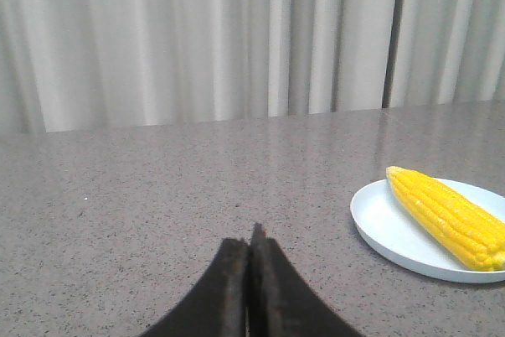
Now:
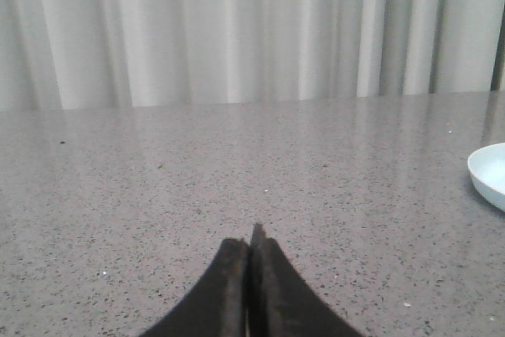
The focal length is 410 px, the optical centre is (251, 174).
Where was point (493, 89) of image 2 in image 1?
[384, 107]
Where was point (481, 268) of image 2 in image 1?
[355, 309]
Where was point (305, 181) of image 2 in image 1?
[220, 224]
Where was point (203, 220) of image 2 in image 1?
[127, 277]
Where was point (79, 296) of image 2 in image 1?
out of view
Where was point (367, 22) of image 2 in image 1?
[274, 47]
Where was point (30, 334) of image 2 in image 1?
out of view
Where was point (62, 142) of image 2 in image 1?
out of view
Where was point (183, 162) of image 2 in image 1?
[104, 206]
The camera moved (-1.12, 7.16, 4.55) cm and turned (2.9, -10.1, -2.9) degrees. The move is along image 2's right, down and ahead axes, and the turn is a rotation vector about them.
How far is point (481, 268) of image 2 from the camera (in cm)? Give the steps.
Match in image 1: (355, 309)
Lens distortion: small
Without the rotation = (355, 309) rotated by (-2.9, 10.1, 2.9) degrees = (431, 349)
Disparity in y = 349 - 268 = 81 px
Pixels from centre = 349 - 174 = 175 px
Depth = (focal length × move down - pixels from centre × move ahead) / disparity = (410 × 7.16 - 175 × 4.55) / 81 = (2935.6 - 796.25) / 81 = 2139.35 / 81 = 26.4 cm
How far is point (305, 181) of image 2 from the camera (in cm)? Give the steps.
Match in image 1: (220, 224)
Lens distortion: small
Without the rotation = (220, 224) rotated by (-2.9, 10.1, 2.9) degrees = (289, 246)
Disparity in y = 246 - 181 = 65 px
Pixels from centre = 246 - 174 = 72 px
Depth = (focal length × move down - pixels from centre × move ahead) / disparity = (410 × 7.16 - 72 × 4.55) / 65 = (2935.6 - 327.6) / 65 = 2608 / 65 = 40.1 cm
